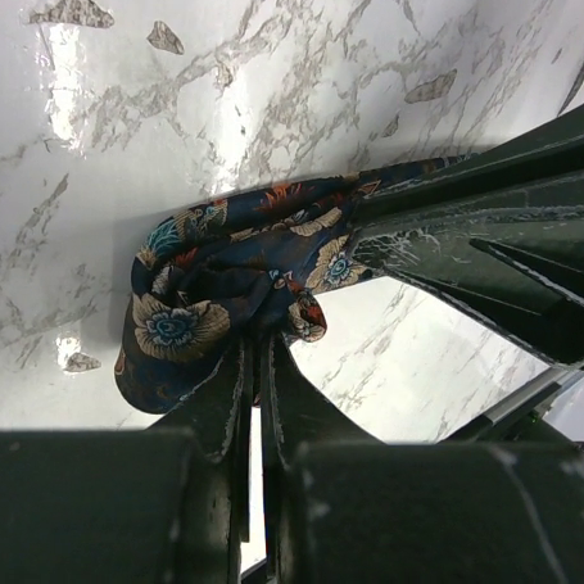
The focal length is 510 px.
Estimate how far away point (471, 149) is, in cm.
21.7
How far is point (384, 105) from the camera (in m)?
0.17
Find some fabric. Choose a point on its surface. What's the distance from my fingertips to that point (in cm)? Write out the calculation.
Where the fingertips would meet: at (257, 341), depth ≈ 14.9 cm
Fabric: at (234, 266), depth ≈ 13.9 cm
Forward = object depth - fingertip depth = 13.9 - 14.9 = -1.0 cm
Right of the fingertips ≈ -0.6 cm
Down from the fingertips ≈ -2.2 cm
Total distance = √(forward² + right² + down²) = √((-1.0)² + (-0.6)² + (-2.2)²) = 2.5 cm
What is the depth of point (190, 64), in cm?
11.8
